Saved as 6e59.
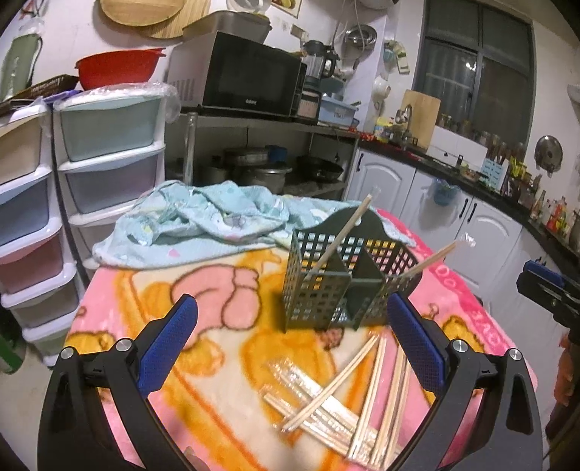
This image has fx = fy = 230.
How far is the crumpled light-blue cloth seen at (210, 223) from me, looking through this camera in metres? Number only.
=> 0.443
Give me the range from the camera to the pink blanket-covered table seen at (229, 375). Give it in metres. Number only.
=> 0.227
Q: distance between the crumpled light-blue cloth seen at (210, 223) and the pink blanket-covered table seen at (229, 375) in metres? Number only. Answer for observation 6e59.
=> 0.297
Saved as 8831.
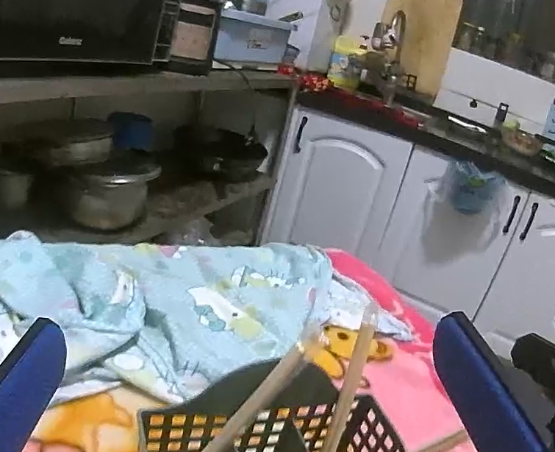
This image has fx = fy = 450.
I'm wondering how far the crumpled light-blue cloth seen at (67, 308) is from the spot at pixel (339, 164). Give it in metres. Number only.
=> 1.202
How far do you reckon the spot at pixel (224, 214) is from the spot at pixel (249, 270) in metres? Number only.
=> 1.022
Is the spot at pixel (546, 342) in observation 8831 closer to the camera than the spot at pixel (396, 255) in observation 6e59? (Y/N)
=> Y
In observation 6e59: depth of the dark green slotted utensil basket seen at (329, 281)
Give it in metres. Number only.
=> 0.262
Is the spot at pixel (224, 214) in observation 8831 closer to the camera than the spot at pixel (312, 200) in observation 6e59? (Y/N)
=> N
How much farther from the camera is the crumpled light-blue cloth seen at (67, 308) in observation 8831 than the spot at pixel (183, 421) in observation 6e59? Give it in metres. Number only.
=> 0.260
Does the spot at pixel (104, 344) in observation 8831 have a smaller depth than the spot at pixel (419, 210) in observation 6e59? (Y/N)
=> Y
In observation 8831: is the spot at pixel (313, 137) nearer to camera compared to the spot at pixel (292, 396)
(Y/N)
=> N
